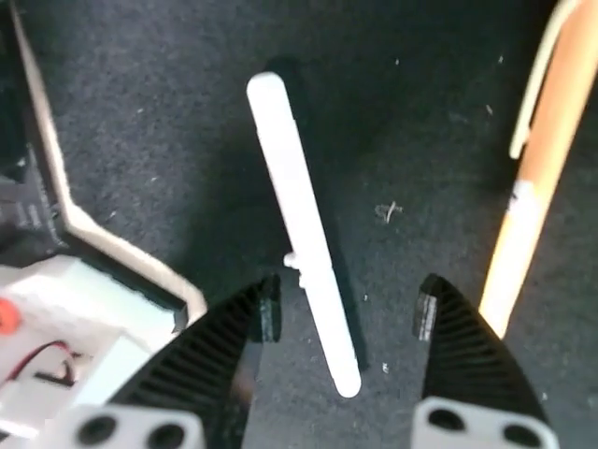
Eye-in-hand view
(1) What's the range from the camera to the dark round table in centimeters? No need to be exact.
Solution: I don't see any dark round table in this image.
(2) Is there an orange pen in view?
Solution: yep
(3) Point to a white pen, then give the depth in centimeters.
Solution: (299,225), 16 centimetres
